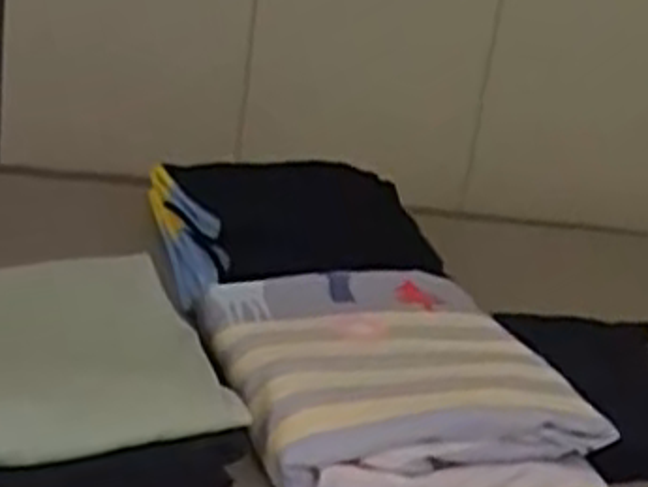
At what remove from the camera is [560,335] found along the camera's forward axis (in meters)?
1.045

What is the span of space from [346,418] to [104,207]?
60.5 cm

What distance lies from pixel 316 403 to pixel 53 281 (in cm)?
23.8

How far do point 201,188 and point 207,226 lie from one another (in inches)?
4.17

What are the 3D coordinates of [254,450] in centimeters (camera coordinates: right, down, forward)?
(-4.8, 14.2, 78.0)

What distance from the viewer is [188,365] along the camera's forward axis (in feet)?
2.591

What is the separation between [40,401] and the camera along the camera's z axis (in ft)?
2.370

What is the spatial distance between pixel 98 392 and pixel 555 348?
0.452m

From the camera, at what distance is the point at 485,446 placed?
0.792 metres

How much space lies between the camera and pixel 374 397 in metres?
0.811

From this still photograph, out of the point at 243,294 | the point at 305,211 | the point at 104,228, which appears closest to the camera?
the point at 243,294

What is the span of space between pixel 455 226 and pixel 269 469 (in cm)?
69.6

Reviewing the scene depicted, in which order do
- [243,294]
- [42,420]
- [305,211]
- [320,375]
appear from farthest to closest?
[305,211], [243,294], [320,375], [42,420]

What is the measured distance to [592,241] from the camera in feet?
4.762

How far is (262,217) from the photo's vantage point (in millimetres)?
1095

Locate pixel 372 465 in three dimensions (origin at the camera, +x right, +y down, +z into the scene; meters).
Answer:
(0.033, 0.149, 0.764)

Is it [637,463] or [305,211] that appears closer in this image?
[637,463]

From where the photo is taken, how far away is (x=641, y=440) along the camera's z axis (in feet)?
2.991

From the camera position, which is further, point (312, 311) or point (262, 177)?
point (262, 177)

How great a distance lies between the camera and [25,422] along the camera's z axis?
710mm

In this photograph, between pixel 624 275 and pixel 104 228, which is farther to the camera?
pixel 624 275

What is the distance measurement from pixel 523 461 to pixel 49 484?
0.326 metres

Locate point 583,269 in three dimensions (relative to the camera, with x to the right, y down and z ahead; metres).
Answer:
(0.330, 0.033, 1.457)
